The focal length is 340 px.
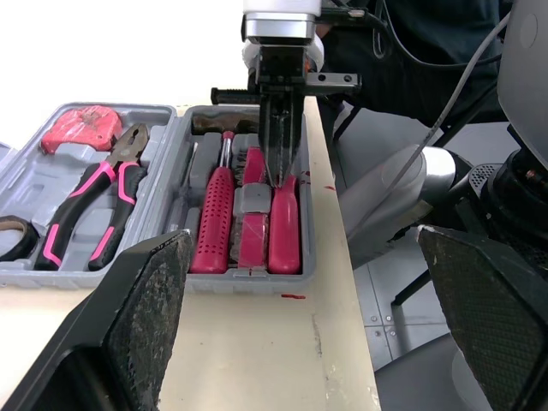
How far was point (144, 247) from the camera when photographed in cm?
7.8

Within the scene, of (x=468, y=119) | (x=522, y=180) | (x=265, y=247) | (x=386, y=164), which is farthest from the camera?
(x=468, y=119)

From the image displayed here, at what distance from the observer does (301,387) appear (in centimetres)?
18.9

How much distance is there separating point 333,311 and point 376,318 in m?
0.791

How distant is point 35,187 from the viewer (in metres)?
0.271

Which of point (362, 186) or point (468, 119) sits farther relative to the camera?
point (468, 119)

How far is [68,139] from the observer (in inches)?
11.73

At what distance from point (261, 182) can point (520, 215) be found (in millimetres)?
223

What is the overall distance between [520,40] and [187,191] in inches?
9.58

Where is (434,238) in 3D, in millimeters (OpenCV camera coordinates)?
(44, 9, 94)

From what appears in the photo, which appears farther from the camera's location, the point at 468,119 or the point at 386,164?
the point at 468,119

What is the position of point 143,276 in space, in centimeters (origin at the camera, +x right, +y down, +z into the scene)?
(-2.7, 1.4, 6.7)

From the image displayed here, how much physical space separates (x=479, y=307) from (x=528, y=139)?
0.193m

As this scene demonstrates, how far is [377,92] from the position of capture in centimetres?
87.1

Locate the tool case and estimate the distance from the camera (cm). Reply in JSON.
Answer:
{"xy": [247, 280], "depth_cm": 20.8}

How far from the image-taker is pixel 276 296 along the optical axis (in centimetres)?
22.4

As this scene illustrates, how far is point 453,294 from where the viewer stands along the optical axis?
0.085 metres

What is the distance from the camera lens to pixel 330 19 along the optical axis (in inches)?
8.14
